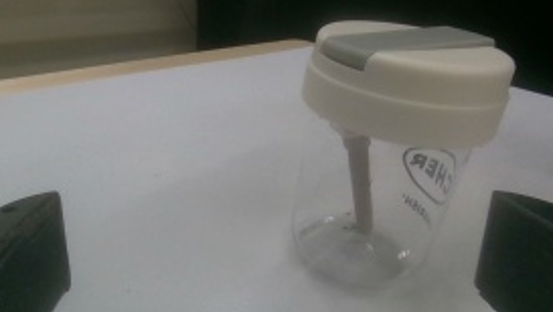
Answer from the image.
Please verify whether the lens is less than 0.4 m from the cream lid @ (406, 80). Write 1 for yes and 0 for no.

1

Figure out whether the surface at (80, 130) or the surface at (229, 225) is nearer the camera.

the surface at (229, 225)

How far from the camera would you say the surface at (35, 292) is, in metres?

roughly 0.073 m

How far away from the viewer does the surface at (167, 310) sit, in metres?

roughly 0.191 m

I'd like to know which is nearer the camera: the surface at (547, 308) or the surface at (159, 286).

the surface at (547, 308)

